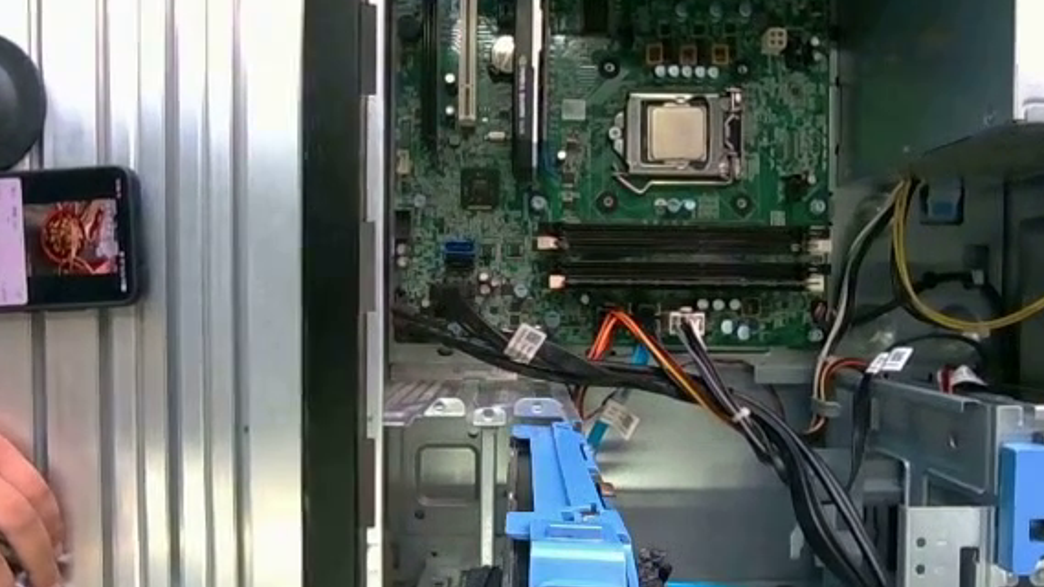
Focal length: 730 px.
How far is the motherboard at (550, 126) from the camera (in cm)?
40.8
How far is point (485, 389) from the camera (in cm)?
34.0
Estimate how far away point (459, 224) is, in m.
0.40
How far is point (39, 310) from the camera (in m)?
0.41
